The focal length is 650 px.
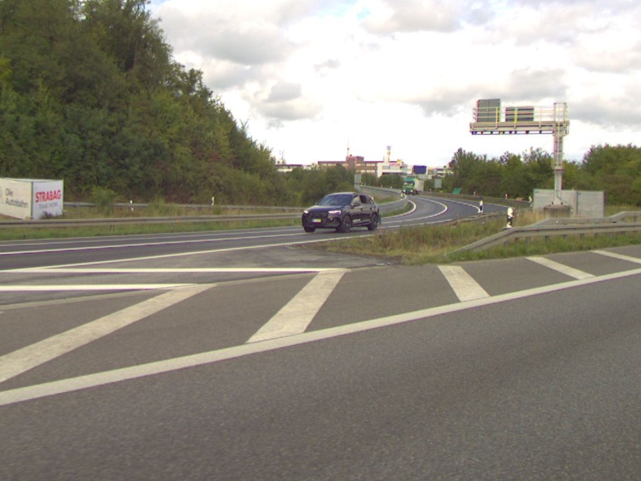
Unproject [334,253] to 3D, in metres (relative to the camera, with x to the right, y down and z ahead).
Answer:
(0.30, 0.32, 17.79)

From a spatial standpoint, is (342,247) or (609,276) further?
(342,247)

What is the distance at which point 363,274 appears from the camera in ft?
44.9

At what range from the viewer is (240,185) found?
7264cm

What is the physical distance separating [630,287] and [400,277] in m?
3.85

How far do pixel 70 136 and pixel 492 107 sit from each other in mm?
31465

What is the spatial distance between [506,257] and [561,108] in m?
30.4

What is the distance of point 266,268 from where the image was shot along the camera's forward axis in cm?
1412

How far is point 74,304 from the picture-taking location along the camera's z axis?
349 inches

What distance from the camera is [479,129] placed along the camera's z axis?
46.9m

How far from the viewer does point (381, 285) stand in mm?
11972

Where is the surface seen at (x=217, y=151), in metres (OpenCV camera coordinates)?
(-11.77, -9.75, 72.60)

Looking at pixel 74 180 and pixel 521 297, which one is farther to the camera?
pixel 74 180

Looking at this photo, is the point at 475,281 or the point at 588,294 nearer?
the point at 588,294

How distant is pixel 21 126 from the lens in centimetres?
4620

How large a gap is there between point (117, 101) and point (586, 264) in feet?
161

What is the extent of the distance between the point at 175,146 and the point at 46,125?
18.1m

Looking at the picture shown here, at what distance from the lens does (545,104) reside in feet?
149

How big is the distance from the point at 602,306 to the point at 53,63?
5560 cm

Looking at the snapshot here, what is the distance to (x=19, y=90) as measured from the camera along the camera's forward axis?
177 ft

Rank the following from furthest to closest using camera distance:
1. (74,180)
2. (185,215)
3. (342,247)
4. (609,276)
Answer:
(74,180)
(185,215)
(342,247)
(609,276)

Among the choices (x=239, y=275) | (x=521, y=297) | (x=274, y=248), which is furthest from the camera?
(x=274, y=248)

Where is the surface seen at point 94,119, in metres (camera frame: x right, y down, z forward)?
(-19.11, -9.89, 52.36)
